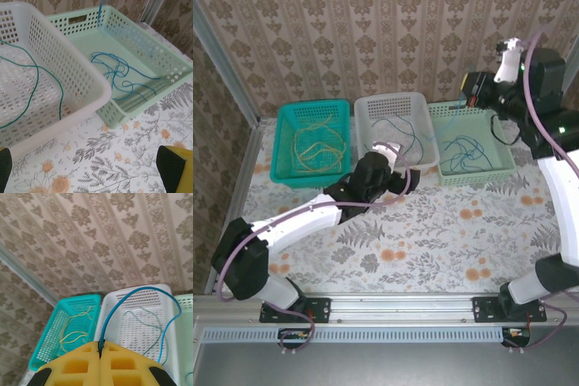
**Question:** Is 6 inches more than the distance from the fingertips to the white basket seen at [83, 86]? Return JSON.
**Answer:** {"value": false}

